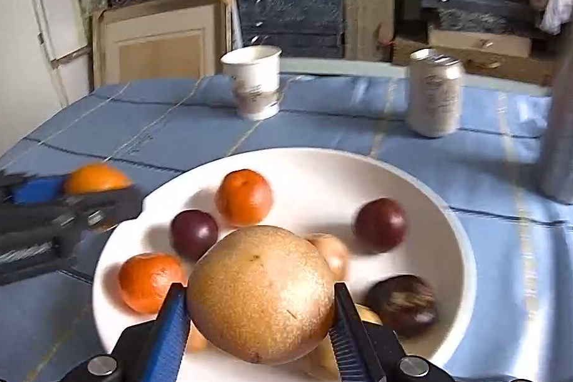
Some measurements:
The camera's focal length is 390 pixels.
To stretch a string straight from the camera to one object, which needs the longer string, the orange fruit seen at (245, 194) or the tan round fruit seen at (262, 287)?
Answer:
the orange fruit
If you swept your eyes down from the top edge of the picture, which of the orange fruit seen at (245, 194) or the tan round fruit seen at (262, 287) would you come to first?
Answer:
the orange fruit
